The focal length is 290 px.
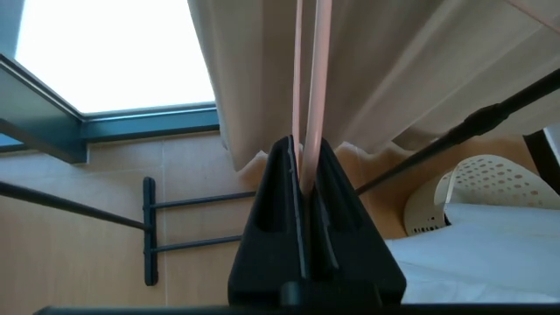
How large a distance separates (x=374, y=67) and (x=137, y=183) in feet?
3.197

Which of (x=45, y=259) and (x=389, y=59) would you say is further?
(x=45, y=259)

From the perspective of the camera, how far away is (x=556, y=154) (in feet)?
3.754

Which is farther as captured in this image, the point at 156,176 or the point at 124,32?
the point at 156,176

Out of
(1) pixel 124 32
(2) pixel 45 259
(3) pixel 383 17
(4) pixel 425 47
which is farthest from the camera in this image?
(2) pixel 45 259

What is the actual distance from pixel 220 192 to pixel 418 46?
0.850 meters

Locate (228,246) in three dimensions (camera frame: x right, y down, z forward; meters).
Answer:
(-0.184, 0.333, 1.073)

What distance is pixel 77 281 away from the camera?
3.279 feet

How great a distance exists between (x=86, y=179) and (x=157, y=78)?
51.5 cm

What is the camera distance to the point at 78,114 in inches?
44.27

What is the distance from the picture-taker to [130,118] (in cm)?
118.3

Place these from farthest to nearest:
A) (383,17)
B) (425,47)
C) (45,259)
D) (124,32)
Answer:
(45,259), (124,32), (425,47), (383,17)

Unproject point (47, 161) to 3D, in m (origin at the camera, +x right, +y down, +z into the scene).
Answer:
(-0.936, 0.014, 1.150)

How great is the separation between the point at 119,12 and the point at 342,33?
0.580 metres

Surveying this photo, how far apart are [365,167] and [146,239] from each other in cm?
90.6

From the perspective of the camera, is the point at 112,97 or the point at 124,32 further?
the point at 112,97

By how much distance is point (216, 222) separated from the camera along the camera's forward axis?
1.102 m

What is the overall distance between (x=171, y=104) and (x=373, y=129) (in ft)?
2.670

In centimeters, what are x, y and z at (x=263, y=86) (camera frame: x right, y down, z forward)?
(-3.6, -18.8, 74.4)

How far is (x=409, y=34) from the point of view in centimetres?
52.2

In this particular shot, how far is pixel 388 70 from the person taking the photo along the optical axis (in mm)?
615

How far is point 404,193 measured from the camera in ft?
3.928

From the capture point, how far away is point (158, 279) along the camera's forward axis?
1016 mm
